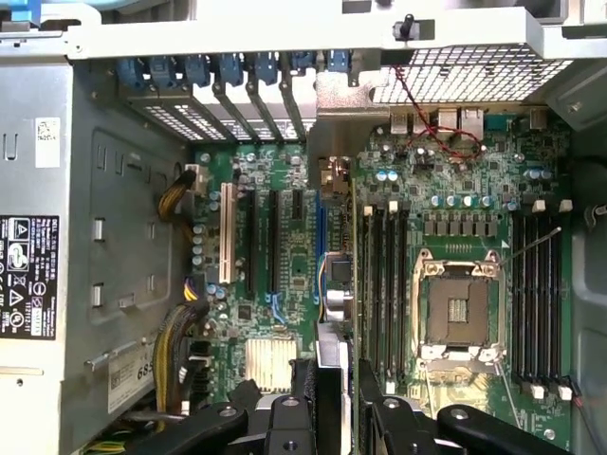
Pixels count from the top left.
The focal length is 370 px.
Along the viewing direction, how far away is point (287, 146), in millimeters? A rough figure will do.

The depth is 332 millimetres.

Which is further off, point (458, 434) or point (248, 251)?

Point (248, 251), it's more distant.

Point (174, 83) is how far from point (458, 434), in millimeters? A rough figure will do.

I'd say 223 millimetres.

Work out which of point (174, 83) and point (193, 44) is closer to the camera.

Point (193, 44), I think.

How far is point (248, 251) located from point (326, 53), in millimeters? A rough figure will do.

Estimated: 180 millimetres.

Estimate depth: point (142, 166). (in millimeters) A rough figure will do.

Roughly 265 millimetres from the viewpoint.

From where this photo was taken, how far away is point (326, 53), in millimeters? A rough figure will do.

Close to 209 millimetres.

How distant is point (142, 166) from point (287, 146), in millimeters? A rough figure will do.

About 125 millimetres.

